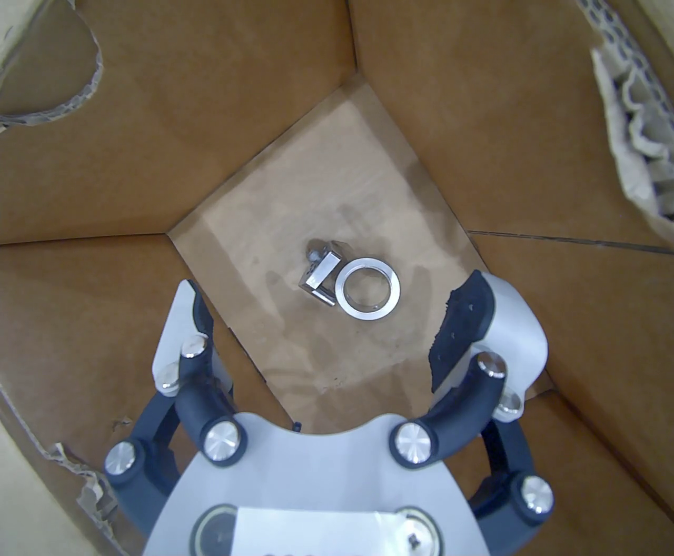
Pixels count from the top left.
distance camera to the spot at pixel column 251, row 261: 22 cm
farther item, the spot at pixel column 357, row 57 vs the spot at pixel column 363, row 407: the spot at pixel column 363, row 407
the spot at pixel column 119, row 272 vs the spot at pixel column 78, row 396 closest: the spot at pixel column 78, row 396
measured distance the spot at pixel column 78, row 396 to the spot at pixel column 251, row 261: 14 cm
